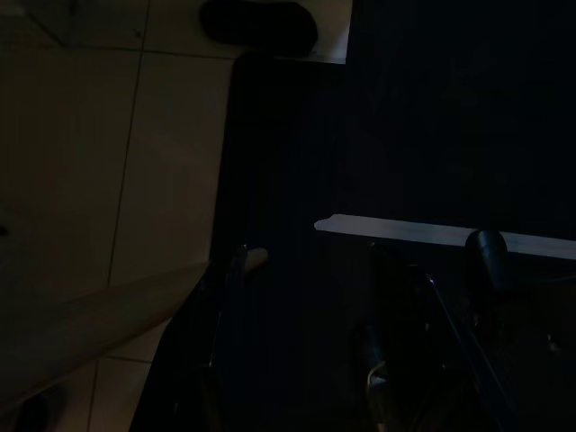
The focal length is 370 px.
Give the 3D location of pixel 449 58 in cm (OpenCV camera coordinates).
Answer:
(29.2, -29.2, 66.9)

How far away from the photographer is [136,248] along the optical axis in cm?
69.0

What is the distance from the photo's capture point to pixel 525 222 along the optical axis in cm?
64.4

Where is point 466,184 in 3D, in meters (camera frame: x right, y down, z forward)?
(0.315, -0.058, 0.653)

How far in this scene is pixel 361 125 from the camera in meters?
0.67

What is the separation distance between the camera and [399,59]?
2.205 ft

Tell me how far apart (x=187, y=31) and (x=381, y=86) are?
1.250 feet

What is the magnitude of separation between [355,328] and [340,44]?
0.52 m

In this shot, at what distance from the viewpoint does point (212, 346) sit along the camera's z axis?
0.07 m

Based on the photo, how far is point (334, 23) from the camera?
2.233ft

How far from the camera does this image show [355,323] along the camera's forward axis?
0.65 meters

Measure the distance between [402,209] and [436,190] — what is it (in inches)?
2.75

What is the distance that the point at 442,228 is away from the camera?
65.2 centimetres

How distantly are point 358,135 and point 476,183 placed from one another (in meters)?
0.23

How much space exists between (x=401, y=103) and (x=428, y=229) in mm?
236

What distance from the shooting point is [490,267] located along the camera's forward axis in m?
0.61

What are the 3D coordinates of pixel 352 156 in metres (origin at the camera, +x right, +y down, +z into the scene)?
(0.112, -0.109, 0.665)

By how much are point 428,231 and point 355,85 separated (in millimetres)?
298
